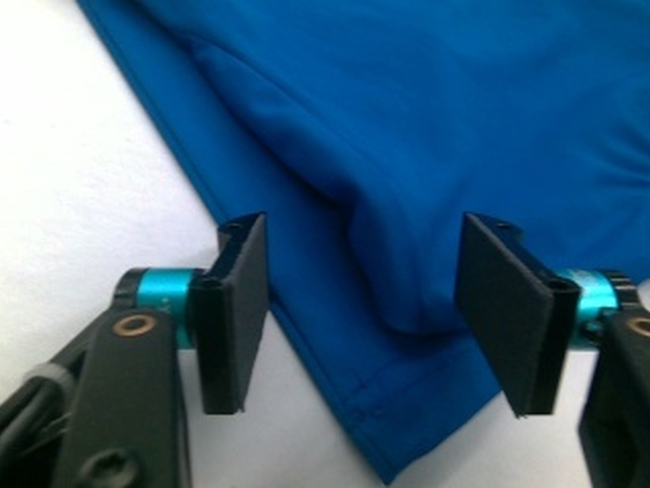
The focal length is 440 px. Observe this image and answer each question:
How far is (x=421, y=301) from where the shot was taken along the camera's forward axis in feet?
0.333

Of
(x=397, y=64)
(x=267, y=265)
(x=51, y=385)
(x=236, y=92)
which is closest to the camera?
(x=51, y=385)

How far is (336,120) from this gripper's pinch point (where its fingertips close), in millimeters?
44

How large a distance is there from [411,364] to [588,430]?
0.036m

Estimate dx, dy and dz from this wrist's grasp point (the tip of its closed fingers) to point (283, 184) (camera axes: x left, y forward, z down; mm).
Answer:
(21, 3, -18)

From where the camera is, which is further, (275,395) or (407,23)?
(407,23)

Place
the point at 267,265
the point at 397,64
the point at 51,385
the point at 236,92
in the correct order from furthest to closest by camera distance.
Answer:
the point at 397,64 → the point at 236,92 → the point at 267,265 → the point at 51,385

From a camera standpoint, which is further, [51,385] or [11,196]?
[11,196]

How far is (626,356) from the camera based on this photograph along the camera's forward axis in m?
0.063

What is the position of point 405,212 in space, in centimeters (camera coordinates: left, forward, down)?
(-2.0, 11.1, -0.8)

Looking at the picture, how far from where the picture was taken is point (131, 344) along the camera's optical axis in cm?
6.2

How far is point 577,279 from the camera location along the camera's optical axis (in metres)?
0.079

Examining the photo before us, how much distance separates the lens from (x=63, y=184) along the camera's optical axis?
4.47 inches

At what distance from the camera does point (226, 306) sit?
68 mm

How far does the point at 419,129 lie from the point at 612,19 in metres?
0.159

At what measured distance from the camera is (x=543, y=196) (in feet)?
0.497

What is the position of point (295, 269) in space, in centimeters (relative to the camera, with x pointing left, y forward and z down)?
(0.7, 10.2, 0.6)

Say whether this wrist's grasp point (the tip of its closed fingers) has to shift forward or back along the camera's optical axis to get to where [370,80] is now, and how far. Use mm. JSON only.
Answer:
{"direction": "forward", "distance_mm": 42}

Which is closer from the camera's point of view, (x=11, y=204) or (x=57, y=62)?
(x=11, y=204)

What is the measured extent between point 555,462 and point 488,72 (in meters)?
0.140

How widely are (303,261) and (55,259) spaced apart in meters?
0.058

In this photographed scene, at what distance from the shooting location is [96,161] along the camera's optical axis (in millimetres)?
119

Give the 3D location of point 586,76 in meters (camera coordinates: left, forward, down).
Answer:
(-0.116, 0.194, -0.074)

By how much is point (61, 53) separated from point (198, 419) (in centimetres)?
11.9

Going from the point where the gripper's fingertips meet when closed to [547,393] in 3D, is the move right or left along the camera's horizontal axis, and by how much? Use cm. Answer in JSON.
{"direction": "right", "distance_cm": 2.9}

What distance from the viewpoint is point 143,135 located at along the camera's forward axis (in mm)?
127
